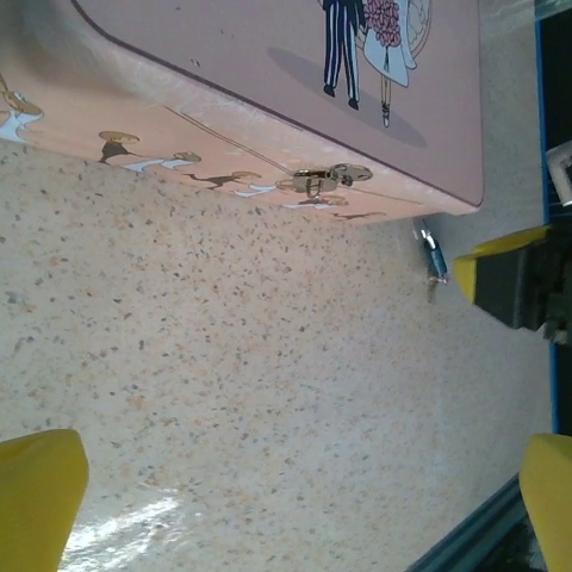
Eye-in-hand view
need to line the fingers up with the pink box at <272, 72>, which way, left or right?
Left.
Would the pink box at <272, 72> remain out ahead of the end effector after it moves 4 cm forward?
Yes.
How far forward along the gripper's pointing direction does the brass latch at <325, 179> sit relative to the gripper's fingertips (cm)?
13.7 cm.
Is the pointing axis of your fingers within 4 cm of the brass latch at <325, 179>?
Yes.
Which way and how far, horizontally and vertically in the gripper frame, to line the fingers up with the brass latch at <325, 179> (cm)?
1.0 cm to the right and 2.1 cm up.
